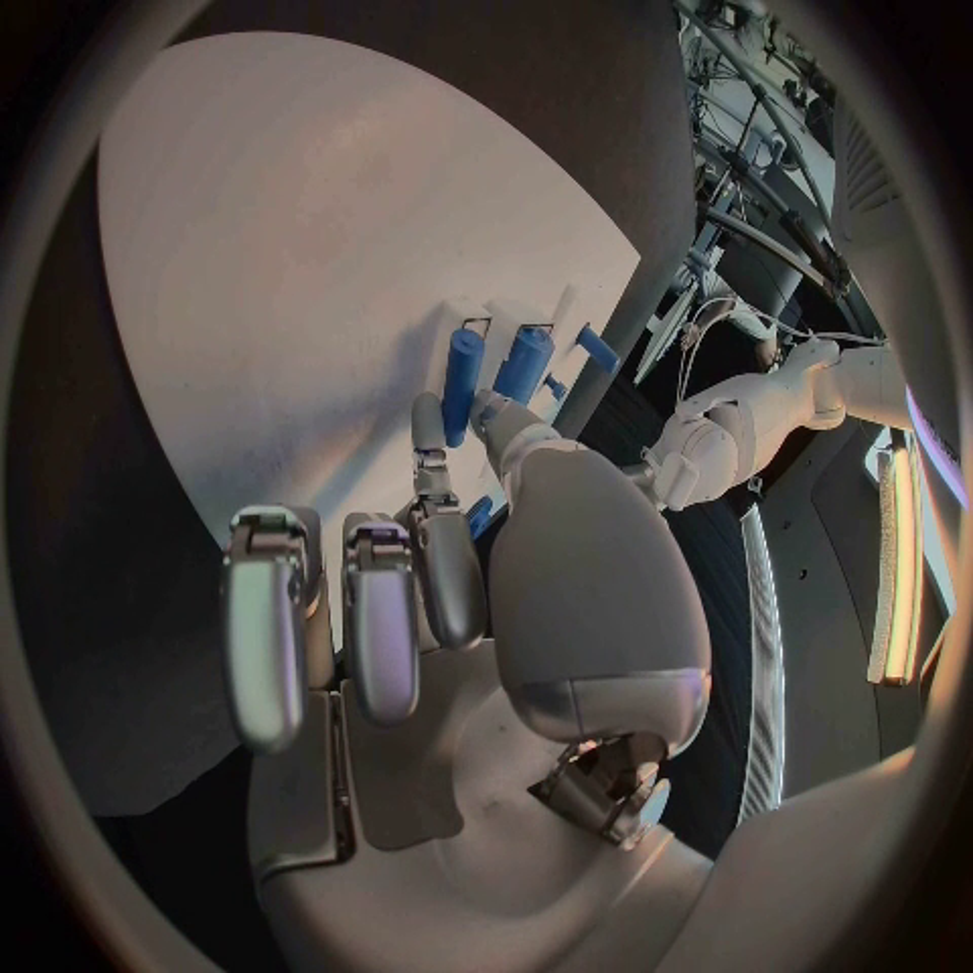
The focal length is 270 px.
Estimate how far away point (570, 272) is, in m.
0.163
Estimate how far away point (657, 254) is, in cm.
28.7
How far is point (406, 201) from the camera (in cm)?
6.8
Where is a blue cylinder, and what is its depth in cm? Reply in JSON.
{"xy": [532, 349], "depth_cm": 13.2}
